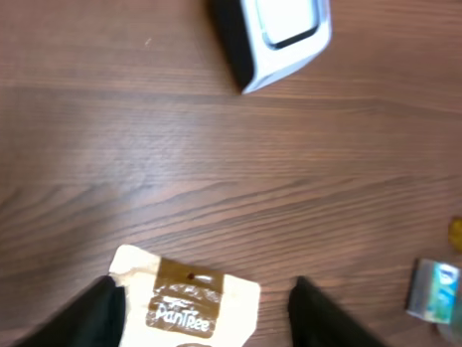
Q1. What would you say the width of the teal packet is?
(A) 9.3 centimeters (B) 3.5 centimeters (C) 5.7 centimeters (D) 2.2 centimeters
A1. (C) 5.7 centimeters

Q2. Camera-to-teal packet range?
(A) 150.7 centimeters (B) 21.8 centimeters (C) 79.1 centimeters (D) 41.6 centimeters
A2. (D) 41.6 centimeters

